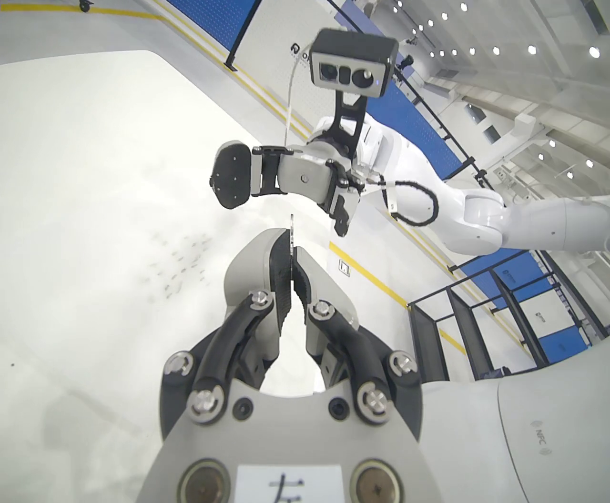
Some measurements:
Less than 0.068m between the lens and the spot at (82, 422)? no
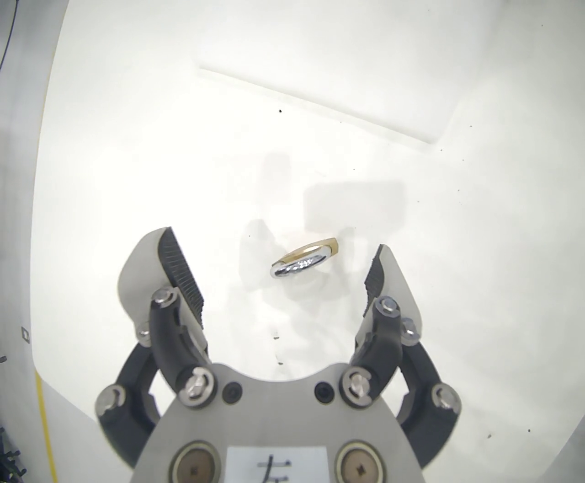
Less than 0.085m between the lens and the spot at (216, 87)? no
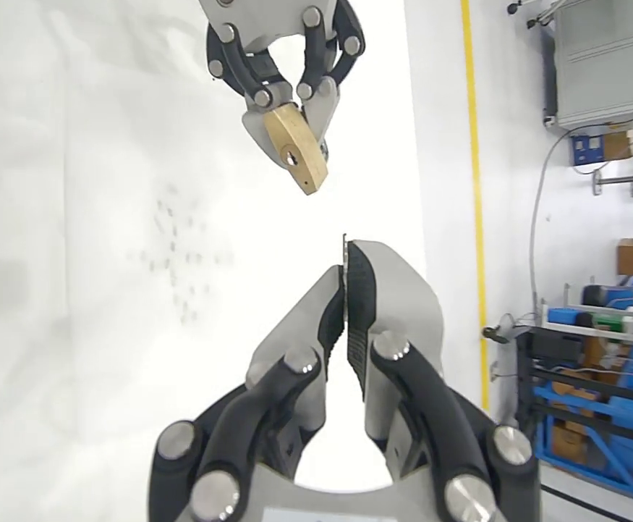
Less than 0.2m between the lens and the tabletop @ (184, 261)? no
